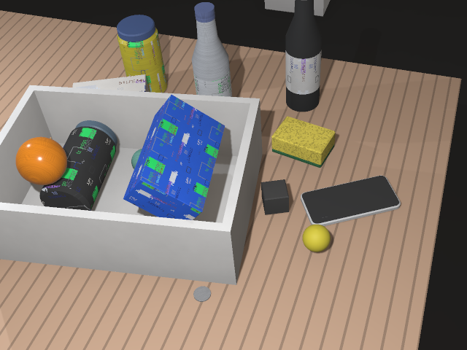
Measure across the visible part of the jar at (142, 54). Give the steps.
Physical size ≈ 7.0 cm
Endpoints: (122, 58), (160, 51)
Apparent size = sqrt((160 - 122)^2 + (58 - 51)^2) = 39 px
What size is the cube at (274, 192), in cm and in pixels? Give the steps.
Physical size ≈ 4.9 cm
Endpoints: (273, 181), (277, 213)
Apparent size = sqrt((277 - 273)^2 + (213 - 181)^2) = 32 px
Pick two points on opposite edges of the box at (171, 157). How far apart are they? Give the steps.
Physical size ≈ 10.6 cm
Endpoints: (142, 147), (212, 173)
Apparent size = sqrt((212 - 142)^2 + (173 - 147)^2) = 75 px
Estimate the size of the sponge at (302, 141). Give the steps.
Physical size ≈ 9.6 cm
Endpoints: (274, 132), (330, 150)
Apparent size = sqrt((330 - 274)^2 + (150 - 132)^2) = 59 px
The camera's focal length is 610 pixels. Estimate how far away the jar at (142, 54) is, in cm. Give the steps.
Distance = focal length * physical size / apparent size = 610 * 7.0 / 39 = 109.5 cm
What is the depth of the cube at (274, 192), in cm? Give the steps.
Distance = focal length * physical size / apparent size = 610 * 4.9 / 32 = 93.4 cm
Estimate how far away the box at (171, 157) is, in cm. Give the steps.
Distance = focal length * physical size / apparent size = 610 * 10.6 / 75 = 86.2 cm
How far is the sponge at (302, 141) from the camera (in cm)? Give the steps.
Distance = focal length * physical size / apparent size = 610 * 9.6 / 59 = 99.3 cm
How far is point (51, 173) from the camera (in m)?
0.86
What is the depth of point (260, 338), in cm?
79.5
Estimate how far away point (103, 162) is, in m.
0.96
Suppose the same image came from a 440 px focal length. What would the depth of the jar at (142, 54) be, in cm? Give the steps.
Distance = focal length * physical size / apparent size = 440 * 7.0 / 39 = 79.0 cm
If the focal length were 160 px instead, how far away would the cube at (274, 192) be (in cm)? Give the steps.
Distance = focal length * physical size / apparent size = 160 * 4.9 / 32 = 24.5 cm
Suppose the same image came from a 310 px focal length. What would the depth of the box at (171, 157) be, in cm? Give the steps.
Distance = focal length * physical size / apparent size = 310 * 10.6 / 75 = 43.8 cm
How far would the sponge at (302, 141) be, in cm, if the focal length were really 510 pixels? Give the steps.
Distance = focal length * physical size / apparent size = 510 * 9.6 / 59 = 83.0 cm
